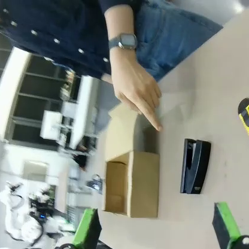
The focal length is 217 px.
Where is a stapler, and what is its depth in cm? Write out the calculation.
Location: (195, 166)
Edges: (193, 193), (197, 140)
Size in pixels = sqrt((197 - 193)^2 + (193 - 140)^2) = 53 px
Real size ≈ 10.9 cm
Distance from the camera = focal length * real size / size in pixels = 217 * 10.9 / 53 = 44.6 cm
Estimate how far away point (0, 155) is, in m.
5.004
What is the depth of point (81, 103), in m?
2.244
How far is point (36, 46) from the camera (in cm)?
64.1
